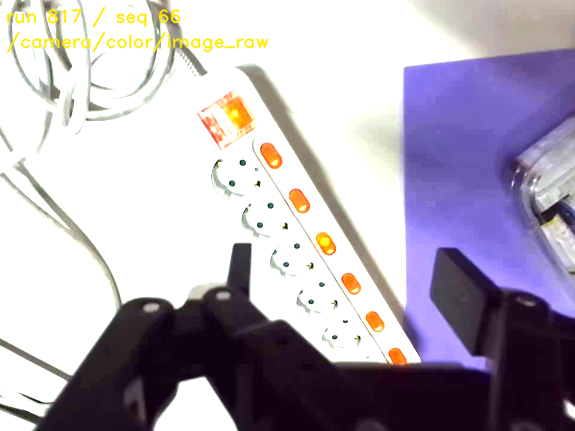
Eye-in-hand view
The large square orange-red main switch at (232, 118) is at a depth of 32.7 cm.
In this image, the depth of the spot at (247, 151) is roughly 33.5 cm.
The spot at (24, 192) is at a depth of 37.0 cm.
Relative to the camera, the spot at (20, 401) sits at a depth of 39.8 cm.
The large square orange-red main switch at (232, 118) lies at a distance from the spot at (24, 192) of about 19.9 cm.
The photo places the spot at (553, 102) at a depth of 35.9 cm.
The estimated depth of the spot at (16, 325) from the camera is 40.8 cm.
